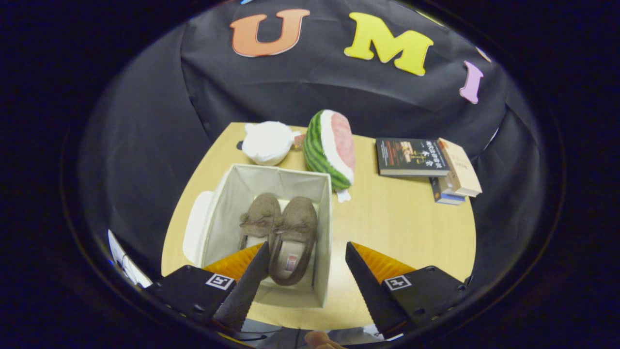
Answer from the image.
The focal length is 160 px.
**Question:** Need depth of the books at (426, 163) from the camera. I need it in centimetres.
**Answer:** Approximately 43.4 centimetres.

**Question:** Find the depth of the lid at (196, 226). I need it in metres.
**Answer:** I'd say 0.325 metres.

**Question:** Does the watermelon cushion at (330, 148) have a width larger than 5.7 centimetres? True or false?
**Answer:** true

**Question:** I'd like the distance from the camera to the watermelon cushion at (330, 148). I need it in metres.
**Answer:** Looks like 0.383 metres.

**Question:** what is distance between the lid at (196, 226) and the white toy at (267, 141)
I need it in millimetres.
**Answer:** It comes to 353 millimetres.

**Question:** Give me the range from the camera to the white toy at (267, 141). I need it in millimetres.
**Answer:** That's 424 millimetres.

